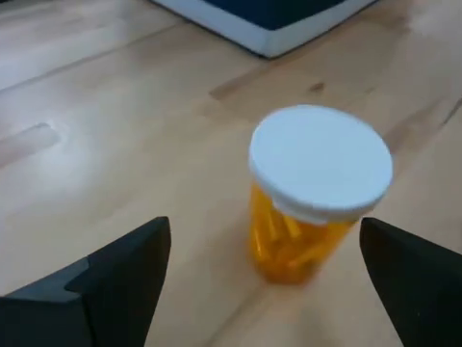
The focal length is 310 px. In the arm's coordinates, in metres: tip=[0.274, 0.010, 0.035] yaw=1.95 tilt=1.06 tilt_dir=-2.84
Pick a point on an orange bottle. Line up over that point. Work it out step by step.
Orange bottle: at (320, 158)
Spot straight below the gripper: (267, 231)
Offset right in the image ≈ 0.010 m
Offset up in the image ≈ 0.010 m
Image right, in the arm's axes = (cos(yaw), sin(yaw)) = (cos(1.95), sin(1.95)) = (-0.370, 0.929)
Image up, in the arm's axes = (-sin(yaw), cos(yaw)) = (-0.929, -0.370)
Move = offset right × image right + offset up × image up = 0.010 × (-0.370, 0.929) + 0.010 × (-0.929, -0.370) = (-0.013, 0.006) m
New position = tip + move = (0.274, 0.010) + (-0.013, 0.006) = (0.261, 0.016) m
Length of the move = √((-0.013)² + 0.006²) = 0.014 m
Lined up to begin with (within 0.02 m)? 0.014 < 0.02, so yes
